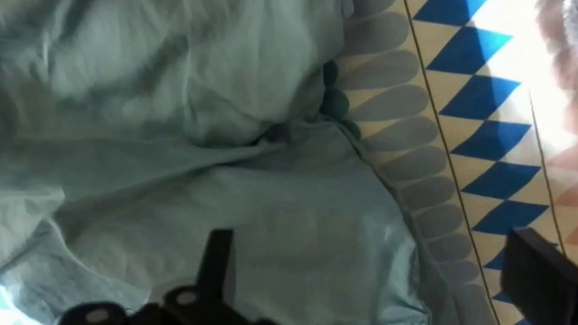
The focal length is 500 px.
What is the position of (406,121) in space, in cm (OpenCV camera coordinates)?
(5.9, -2.0, 25.6)

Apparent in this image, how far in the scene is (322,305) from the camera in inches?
9.45

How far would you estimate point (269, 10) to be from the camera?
0.211m

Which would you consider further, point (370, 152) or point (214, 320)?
point (370, 152)

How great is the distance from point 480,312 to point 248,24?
0.218m

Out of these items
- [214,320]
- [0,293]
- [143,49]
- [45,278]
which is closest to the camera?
[214,320]

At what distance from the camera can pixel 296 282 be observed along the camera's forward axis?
23.9 centimetres

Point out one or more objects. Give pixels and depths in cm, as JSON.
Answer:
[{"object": "striped bedspread", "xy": [473, 156], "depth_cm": 26.4}]

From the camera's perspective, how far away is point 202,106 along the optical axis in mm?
226

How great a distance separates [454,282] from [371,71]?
138 mm

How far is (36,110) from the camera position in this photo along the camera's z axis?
0.759 feet

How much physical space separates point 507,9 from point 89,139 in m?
0.202

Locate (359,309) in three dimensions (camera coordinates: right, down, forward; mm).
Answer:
(34, 71, 240)

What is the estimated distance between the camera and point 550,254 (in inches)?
5.46

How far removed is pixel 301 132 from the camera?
0.248m

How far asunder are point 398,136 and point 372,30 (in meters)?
0.055

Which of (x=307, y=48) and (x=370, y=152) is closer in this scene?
(x=307, y=48)

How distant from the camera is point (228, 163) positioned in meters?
0.237
